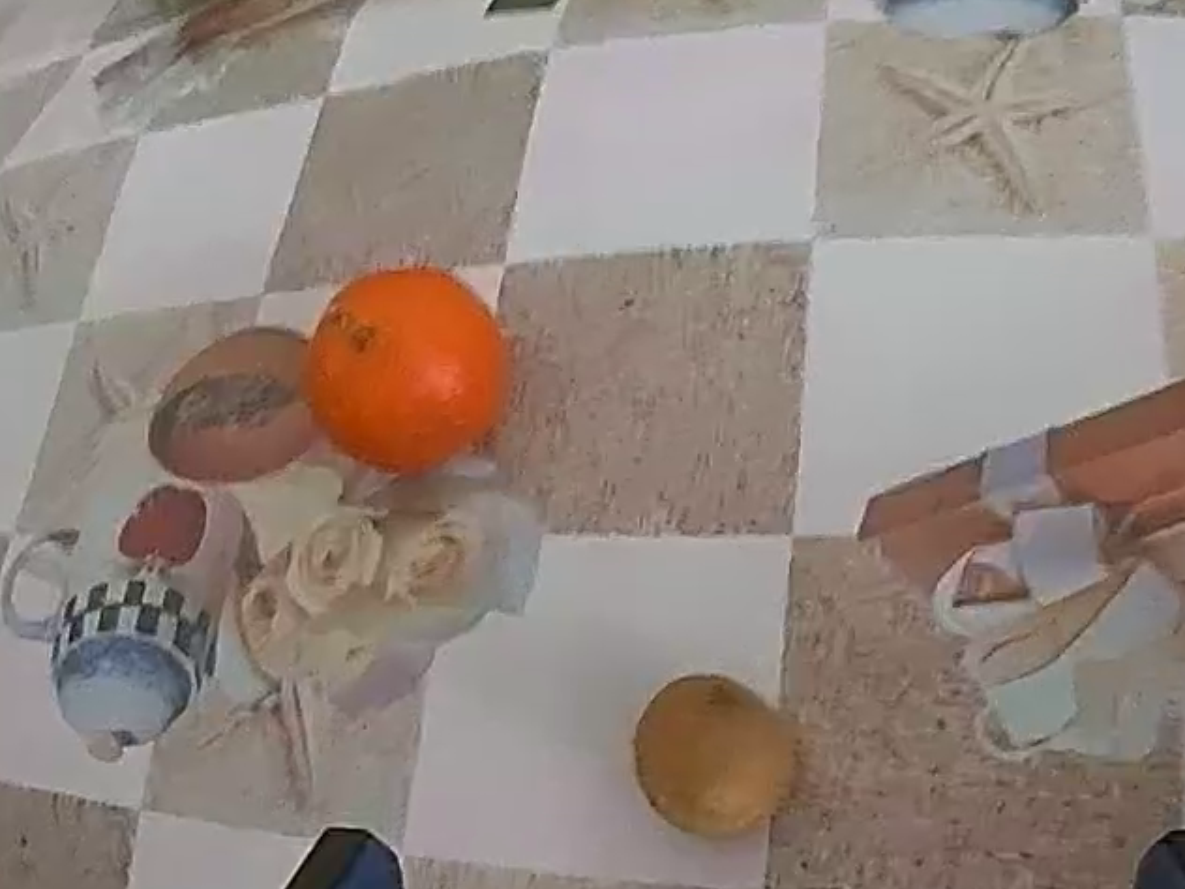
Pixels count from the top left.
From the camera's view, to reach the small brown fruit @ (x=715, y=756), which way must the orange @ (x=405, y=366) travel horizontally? Right
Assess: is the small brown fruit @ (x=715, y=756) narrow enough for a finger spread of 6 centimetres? Yes
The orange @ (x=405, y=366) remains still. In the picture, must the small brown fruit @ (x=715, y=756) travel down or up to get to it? Up
